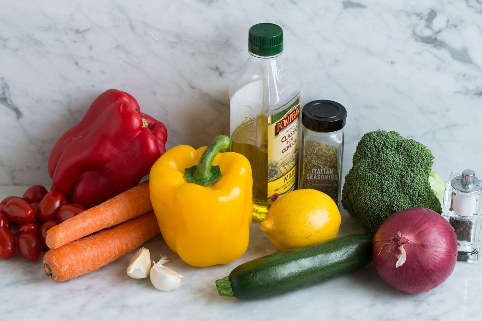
camera range to the yellow bell pepper at column 204, row 202:
709 mm
camera range to the red bell pepper at column 106, row 150:
768 mm
camera range to the italian seasoning jar at column 322, row 147:
777 mm
camera range to the green zucchini at column 297, row 267:
701 mm
